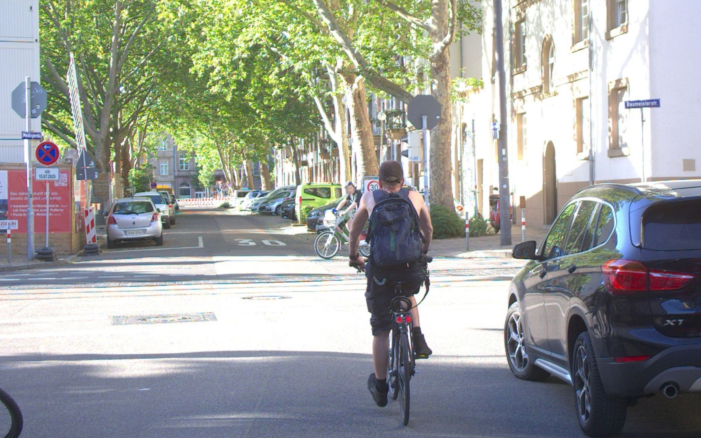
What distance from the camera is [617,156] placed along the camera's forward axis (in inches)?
1473

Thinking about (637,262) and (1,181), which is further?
(1,181)

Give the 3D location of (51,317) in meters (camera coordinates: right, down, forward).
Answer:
(-4.01, 1.31, 18.35)

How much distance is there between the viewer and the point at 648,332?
26.7 feet

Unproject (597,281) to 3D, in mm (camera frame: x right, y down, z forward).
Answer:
(1559, 392, 8606)

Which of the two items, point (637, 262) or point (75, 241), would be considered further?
point (75, 241)

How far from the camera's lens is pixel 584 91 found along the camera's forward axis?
1594 inches

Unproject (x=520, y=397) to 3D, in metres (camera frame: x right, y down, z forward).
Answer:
(1.34, 1.39, 10.76)

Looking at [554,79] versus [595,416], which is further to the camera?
[554,79]

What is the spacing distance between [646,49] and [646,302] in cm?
2773

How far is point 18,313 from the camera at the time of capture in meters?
19.0

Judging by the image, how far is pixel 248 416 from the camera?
958cm

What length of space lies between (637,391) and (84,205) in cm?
3127

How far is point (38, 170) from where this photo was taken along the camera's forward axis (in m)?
37.8

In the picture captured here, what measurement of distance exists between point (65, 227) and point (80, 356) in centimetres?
2462

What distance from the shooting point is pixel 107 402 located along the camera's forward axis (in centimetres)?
1065

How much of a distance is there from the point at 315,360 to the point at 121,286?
41.3 ft

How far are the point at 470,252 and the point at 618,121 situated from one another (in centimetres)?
659

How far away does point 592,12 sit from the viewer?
40133 mm

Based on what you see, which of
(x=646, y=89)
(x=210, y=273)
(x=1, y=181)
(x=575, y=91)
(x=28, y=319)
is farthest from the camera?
(x=575, y=91)

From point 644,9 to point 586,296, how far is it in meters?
27.4

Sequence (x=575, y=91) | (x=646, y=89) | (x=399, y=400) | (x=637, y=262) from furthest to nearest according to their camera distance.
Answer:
1. (x=575, y=91)
2. (x=646, y=89)
3. (x=399, y=400)
4. (x=637, y=262)

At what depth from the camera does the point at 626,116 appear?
36.8 metres
